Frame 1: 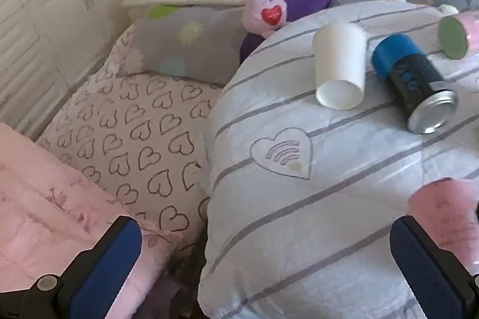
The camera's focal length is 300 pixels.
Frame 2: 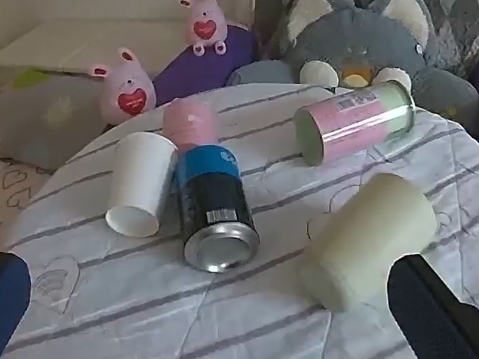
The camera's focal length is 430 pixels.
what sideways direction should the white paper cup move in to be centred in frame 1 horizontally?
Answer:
left
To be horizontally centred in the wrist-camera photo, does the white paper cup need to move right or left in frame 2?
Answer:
right
